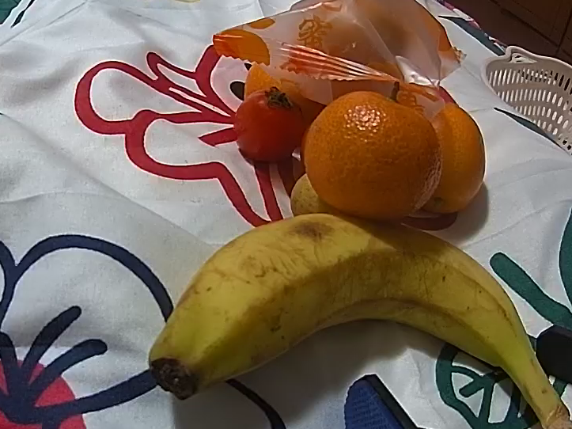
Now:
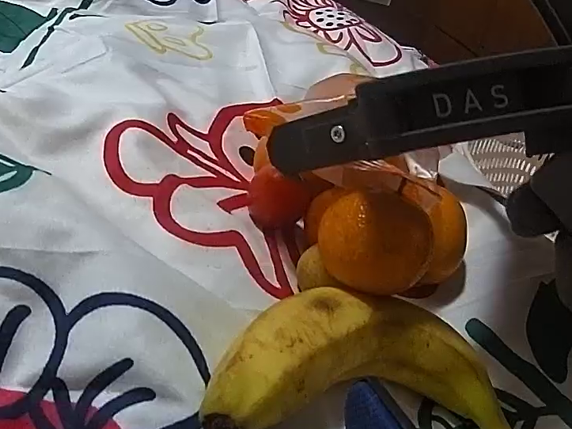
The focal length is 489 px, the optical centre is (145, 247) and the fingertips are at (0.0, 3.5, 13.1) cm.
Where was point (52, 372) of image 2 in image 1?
out of view
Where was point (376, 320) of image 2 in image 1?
[377, 249]
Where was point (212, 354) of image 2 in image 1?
[176, 295]
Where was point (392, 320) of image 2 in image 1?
[397, 249]
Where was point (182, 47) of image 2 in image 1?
out of view
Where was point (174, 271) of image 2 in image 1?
[140, 207]
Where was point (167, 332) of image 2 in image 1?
[124, 274]
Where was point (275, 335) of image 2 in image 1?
[242, 264]
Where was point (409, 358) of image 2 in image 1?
[421, 296]
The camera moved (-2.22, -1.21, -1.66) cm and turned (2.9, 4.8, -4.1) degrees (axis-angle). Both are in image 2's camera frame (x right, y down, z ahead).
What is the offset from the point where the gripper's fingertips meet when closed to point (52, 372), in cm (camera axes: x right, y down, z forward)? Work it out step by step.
In image 1: out of view, so can't triangulate
Depth by eye ≈ 12.6 cm
Right of the camera = (x - centre x) * depth / focal length = (52 - 145) * 12.6 / 489 = -2.4 cm
Down from the camera = (y - centre y) * depth / focal length = (372 - 247) * 12.6 / 489 = 3.2 cm
Offset = (right, down, depth) - fingertips = (-2.4, 3.2, 12.6) - (0.0, 3.5, 13.1) = (-2.4, -0.3, -0.5) cm
Between the fingers? maybe
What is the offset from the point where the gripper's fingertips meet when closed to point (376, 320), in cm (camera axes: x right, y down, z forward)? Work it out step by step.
In image 1: (377, 249)
Lens distortion: too large to triangulate
Depth by eye ≈ 13.9 cm
Right of the camera ≈ 7.2 cm
Down from the camera ≈ 2.3 cm
Offset = (right, down, depth) - fingertips = (7.2, 2.3, 13.9) - (0.0, 3.5, 13.1) = (7.2, -1.2, 0.8) cm
Between the fingers? no
